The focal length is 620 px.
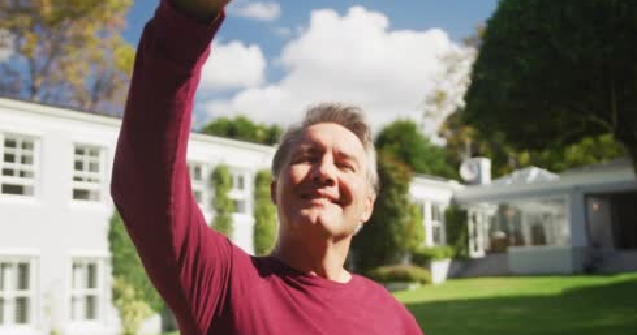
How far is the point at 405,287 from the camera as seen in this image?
70.5 feet

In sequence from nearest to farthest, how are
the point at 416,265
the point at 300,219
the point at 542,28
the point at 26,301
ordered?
1. the point at 300,219
2. the point at 542,28
3. the point at 26,301
4. the point at 416,265

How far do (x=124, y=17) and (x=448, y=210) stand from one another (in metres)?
16.2

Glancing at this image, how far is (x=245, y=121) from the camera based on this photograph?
4411 centimetres

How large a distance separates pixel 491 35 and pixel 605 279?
1337 cm

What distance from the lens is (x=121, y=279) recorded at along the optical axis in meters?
16.2

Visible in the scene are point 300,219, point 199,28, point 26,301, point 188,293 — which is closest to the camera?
point 199,28

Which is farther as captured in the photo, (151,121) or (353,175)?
(353,175)

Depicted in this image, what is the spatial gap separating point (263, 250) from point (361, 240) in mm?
5177

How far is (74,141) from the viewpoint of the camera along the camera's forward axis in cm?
1617

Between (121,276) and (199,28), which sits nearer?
(199,28)

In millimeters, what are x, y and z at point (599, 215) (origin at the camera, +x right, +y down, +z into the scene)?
(11505, 1976, 25514)

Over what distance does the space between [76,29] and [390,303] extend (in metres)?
25.0

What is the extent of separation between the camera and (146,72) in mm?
935

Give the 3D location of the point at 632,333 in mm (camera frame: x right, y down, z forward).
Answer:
(4766, 2513, 9431)

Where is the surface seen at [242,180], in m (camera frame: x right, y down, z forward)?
(-2.51, 0.43, 20.56)

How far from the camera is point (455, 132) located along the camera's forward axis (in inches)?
1306

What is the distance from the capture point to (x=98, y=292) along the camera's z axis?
1600cm

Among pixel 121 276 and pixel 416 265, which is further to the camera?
pixel 416 265

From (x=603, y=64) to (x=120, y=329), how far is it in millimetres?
13225

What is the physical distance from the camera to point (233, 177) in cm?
2015

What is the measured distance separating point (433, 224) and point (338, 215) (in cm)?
2694

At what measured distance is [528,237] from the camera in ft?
86.4
